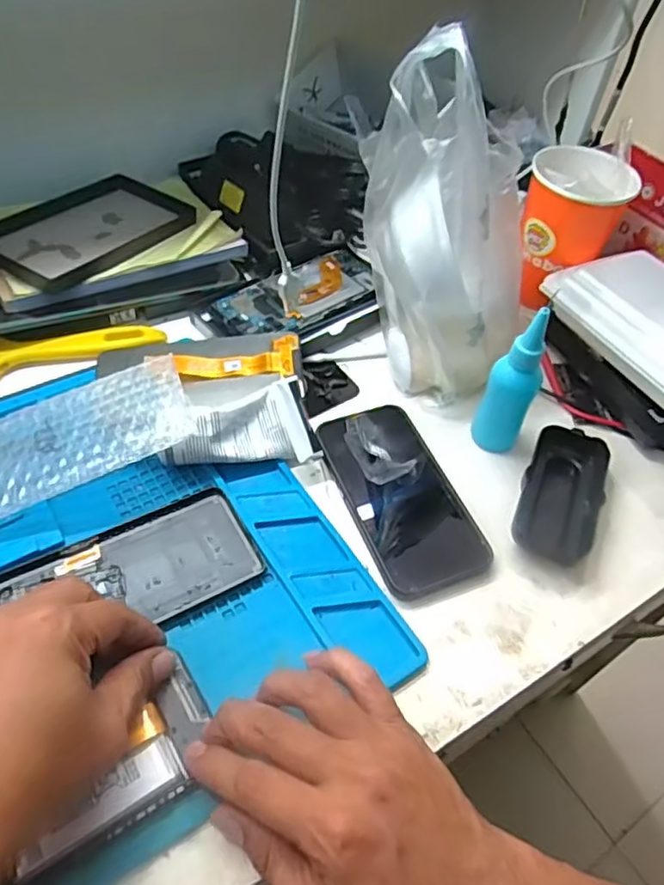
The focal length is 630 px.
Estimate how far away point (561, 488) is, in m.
0.436
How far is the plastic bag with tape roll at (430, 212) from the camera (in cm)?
46.4
